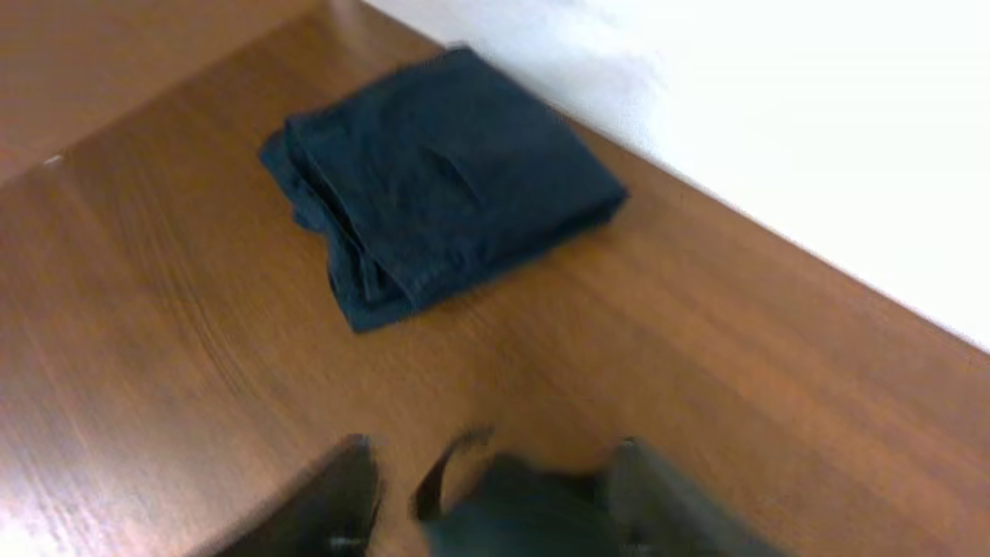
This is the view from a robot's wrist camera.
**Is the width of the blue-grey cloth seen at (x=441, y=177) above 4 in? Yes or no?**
yes

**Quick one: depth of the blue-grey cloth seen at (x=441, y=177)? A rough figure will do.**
The camera is separated from the blue-grey cloth seen at (x=441, y=177) by 46 cm.

